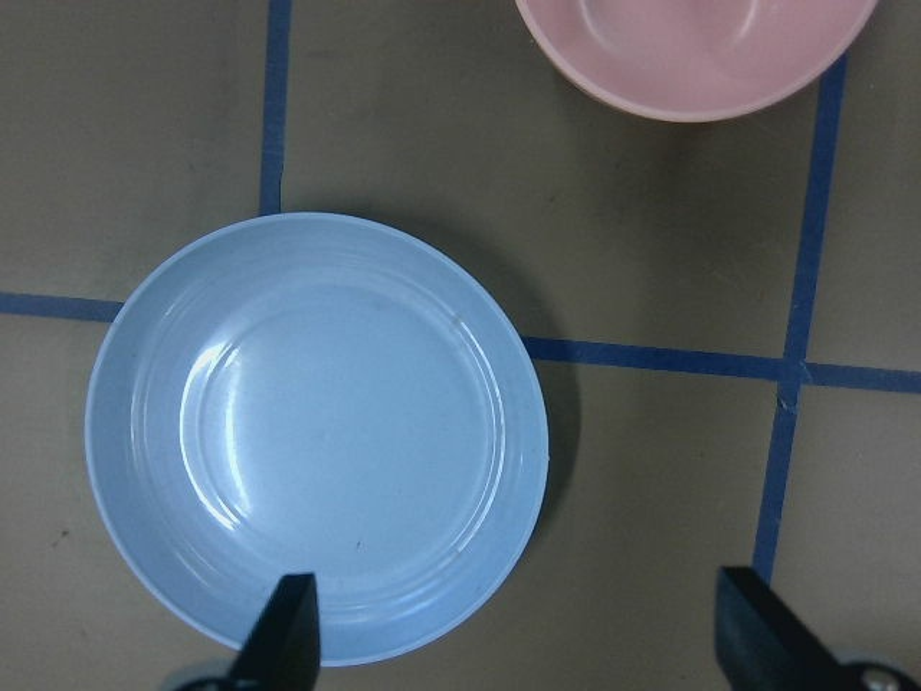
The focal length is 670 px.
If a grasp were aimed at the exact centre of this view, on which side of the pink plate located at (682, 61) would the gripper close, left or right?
left
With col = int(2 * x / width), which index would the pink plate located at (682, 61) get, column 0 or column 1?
column 1
